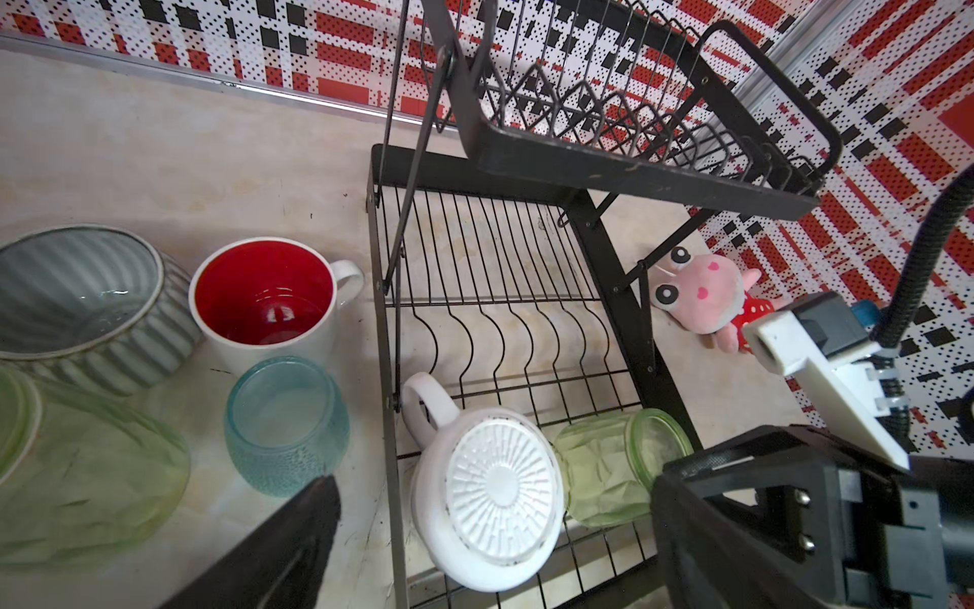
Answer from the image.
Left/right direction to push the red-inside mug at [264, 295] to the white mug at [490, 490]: right.
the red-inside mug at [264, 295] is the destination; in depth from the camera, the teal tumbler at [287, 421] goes farther
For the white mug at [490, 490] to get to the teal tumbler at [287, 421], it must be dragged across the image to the left.
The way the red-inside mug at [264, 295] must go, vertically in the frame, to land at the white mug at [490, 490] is down.
